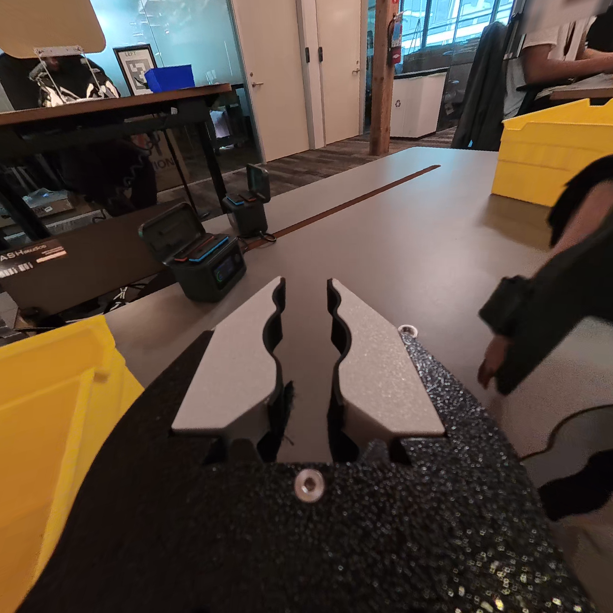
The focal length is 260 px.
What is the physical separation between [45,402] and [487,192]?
0.598 metres

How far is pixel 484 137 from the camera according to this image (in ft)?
5.597

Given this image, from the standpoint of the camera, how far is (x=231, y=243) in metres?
0.295

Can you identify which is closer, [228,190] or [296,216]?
[296,216]

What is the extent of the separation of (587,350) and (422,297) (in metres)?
0.183

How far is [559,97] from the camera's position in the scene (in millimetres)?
1211

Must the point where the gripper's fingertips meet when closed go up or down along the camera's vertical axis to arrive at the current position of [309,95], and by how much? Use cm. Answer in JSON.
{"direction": "up", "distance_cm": 310.2}

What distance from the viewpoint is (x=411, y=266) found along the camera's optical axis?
30.5 cm

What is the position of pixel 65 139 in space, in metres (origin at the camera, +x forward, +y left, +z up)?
(1.063, 0.994, 0.691)

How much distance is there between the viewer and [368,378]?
0.250 ft

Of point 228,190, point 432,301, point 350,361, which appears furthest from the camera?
point 228,190

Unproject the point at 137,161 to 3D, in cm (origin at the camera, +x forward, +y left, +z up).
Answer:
(124.6, 81.9, 70.3)

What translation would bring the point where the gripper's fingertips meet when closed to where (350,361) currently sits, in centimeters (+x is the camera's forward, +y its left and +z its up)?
(-7.0, -1.4, -3.3)

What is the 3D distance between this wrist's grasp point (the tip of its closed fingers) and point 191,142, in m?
4.053

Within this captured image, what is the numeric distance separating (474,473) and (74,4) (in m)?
1.655

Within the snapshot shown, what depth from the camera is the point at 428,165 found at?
2.001 ft

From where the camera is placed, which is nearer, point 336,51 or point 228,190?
point 228,190

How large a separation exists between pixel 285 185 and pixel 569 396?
3162 millimetres

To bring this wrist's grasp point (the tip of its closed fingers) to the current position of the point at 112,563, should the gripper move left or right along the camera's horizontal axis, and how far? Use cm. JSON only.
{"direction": "left", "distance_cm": 3.1}

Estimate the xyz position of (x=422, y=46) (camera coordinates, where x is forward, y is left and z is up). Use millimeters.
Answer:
(4045, -1820, 4095)

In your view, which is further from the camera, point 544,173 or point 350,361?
point 544,173

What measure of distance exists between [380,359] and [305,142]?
193.01 inches

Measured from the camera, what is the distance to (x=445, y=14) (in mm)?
3786

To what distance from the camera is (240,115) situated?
136.76 inches

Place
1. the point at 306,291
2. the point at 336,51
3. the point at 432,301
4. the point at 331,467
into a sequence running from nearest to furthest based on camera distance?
the point at 331,467, the point at 432,301, the point at 306,291, the point at 336,51

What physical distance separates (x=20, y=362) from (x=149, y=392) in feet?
0.306

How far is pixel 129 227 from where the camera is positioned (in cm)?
38.1
